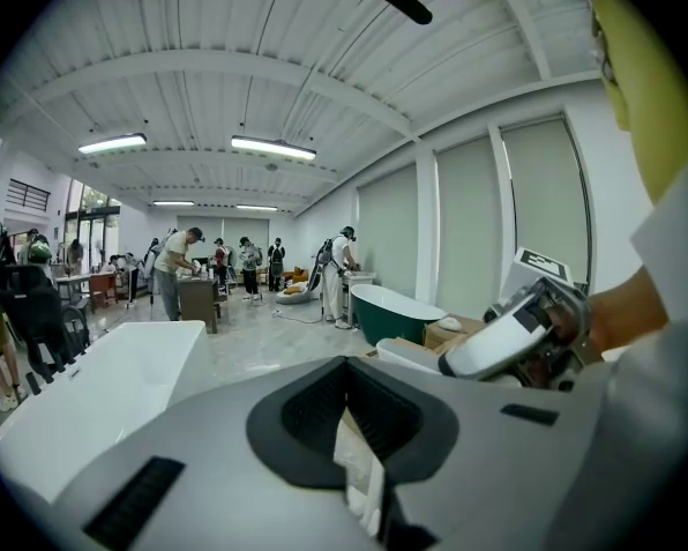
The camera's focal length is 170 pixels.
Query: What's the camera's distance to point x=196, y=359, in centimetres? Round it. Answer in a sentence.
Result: The distance between the lens and point x=196, y=359 is 76 cm.
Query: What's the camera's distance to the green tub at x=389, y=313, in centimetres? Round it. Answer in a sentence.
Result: The distance between the lens and the green tub at x=389, y=313 is 177 cm.
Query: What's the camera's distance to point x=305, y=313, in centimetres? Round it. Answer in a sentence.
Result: The distance between the lens and point x=305, y=313 is 319 cm.
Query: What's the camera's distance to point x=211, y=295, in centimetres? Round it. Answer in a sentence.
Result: The distance between the lens and point x=211, y=295 is 198 cm.
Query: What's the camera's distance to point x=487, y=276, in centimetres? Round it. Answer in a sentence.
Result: The distance between the lens and point x=487, y=276 is 164 cm.
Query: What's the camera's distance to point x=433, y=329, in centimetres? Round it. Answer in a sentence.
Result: The distance between the lens and point x=433, y=329 is 129 cm.
